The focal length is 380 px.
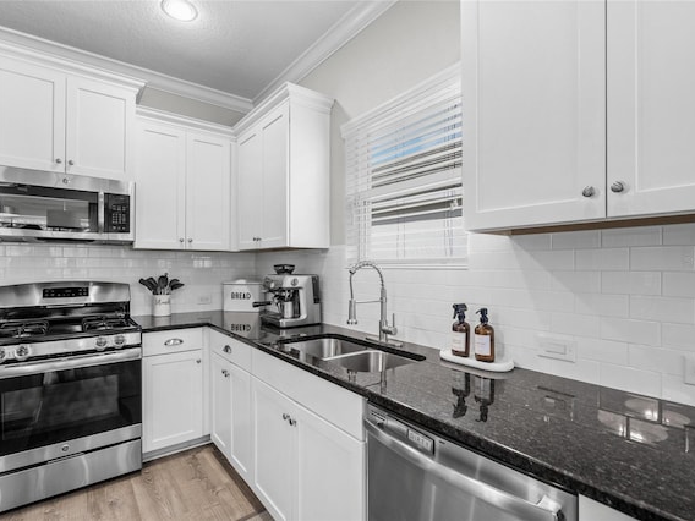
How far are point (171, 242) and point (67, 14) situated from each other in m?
1.56

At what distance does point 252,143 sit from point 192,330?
1.46m

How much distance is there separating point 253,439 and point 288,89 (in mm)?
2097

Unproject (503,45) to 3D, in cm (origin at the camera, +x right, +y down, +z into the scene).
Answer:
(50, -69, 124)

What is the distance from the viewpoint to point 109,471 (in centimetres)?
223

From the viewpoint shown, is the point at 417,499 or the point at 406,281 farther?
the point at 406,281

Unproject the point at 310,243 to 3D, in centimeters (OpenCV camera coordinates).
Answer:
(-25, -11, 253)

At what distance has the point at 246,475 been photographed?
2.14 m

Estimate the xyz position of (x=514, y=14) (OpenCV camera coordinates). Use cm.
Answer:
(52, -78, 121)

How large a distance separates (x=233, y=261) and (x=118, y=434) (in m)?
1.65

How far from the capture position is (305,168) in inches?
98.9

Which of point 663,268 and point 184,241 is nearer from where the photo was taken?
point 663,268

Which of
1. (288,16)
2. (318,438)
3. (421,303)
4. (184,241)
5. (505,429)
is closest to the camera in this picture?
(505,429)

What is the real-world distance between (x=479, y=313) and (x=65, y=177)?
8.40ft

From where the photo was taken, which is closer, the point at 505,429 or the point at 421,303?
the point at 505,429

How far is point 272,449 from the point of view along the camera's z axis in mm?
1863

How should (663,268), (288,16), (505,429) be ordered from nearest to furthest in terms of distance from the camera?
(505,429)
(663,268)
(288,16)

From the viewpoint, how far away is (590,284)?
134cm

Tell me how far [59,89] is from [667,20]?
9.62 ft

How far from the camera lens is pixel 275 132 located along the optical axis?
2574 millimetres

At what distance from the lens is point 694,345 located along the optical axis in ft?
3.71

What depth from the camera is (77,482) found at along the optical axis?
7.01 feet

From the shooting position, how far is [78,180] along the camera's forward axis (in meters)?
2.41
